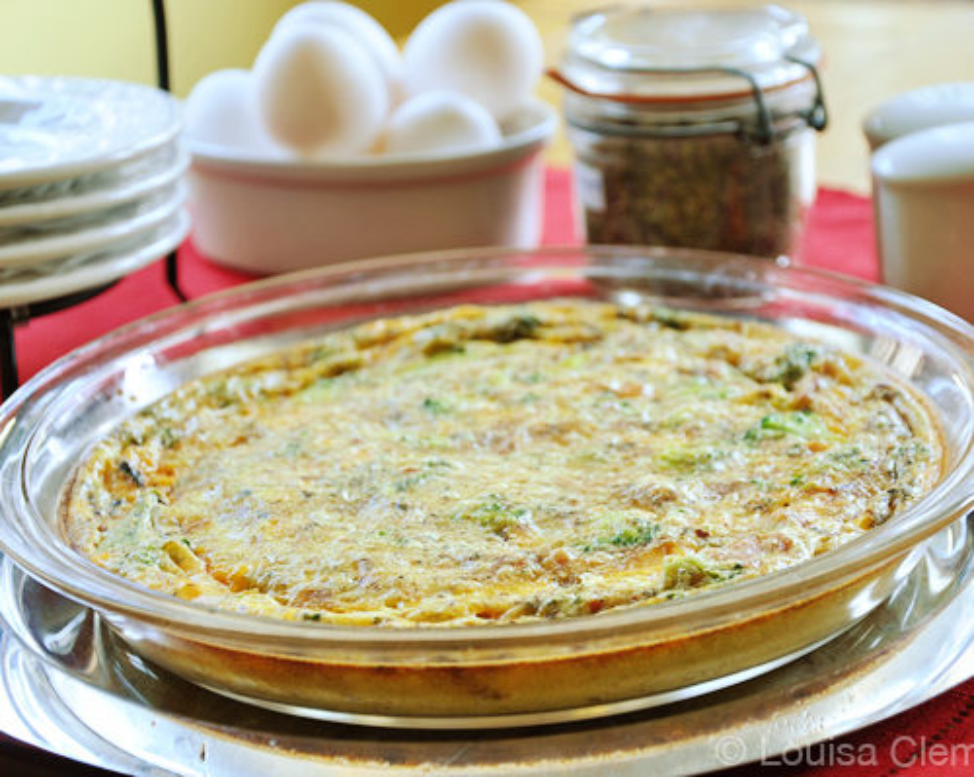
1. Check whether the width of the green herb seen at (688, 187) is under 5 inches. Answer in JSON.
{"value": true}
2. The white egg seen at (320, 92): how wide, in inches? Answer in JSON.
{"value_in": 1.8}
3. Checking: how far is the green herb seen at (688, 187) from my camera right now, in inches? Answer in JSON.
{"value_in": 29.2}
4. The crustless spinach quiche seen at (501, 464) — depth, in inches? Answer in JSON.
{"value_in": 23.6}
